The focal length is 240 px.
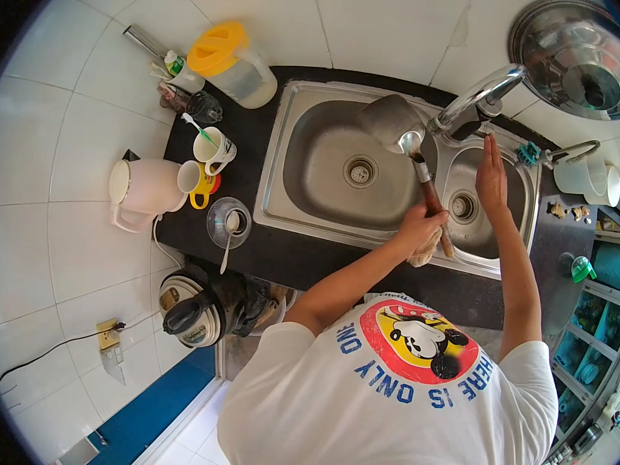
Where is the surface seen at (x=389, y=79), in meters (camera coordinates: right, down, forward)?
(0.188, -0.382, 0.479)

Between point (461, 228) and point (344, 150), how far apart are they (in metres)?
0.446

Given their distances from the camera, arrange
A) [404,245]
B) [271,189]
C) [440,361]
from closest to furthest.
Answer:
[440,361] → [404,245] → [271,189]

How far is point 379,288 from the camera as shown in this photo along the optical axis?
21.66 inches

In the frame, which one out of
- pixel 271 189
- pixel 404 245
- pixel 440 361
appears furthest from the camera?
pixel 271 189

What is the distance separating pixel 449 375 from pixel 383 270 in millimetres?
211

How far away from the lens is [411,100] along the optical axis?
47.4 centimetres

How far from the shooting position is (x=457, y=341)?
0.733 feet

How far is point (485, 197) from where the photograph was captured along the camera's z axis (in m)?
0.368

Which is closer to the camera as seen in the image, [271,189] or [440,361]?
[440,361]

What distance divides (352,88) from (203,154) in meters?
0.391

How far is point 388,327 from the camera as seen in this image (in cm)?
25.1

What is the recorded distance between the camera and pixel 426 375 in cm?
19.1

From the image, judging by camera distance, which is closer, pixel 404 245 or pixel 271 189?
pixel 404 245

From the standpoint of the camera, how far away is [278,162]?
1.858 feet

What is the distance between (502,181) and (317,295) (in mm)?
415

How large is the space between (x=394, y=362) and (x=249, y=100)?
63.5cm

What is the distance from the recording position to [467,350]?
20.6cm

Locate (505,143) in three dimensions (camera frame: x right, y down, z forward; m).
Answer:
(0.498, -0.236, 0.426)

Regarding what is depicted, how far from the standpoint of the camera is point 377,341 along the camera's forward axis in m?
0.231

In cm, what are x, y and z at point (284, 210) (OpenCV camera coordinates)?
(-6.1, -5.3, 57.8)

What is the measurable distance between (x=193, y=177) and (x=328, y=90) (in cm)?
38.9

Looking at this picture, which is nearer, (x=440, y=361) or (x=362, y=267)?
(x=440, y=361)
